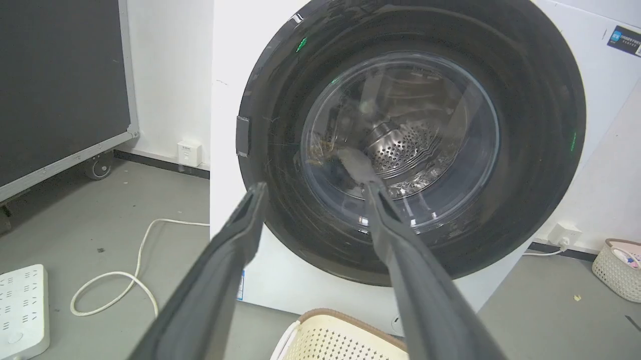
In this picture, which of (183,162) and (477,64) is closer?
(477,64)

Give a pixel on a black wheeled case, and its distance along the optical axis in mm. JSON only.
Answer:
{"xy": [60, 85], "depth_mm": 688}

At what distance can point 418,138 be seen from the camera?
0.418 metres

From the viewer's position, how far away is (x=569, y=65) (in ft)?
0.889

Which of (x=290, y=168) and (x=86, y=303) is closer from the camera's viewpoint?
(x=290, y=168)

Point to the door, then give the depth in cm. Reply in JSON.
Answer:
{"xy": [531, 124], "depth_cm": 32.6}

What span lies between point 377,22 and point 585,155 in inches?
15.06

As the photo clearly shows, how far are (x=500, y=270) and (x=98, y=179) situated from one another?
1.378 m

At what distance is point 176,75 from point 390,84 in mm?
913

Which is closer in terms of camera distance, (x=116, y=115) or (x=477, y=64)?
(x=477, y=64)

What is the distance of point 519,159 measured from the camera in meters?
0.344

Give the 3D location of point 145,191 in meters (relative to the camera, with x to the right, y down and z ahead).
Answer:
(-0.696, 0.072, 0.973)

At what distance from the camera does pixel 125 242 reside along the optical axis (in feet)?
2.411

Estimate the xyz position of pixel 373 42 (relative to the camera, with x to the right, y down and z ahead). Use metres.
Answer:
(0.072, -0.172, 0.317)

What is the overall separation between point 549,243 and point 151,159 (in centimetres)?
185.6

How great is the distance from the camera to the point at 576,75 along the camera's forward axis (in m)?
0.275

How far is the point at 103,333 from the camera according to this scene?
504 mm

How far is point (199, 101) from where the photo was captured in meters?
0.983

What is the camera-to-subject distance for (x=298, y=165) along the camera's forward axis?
42.8cm
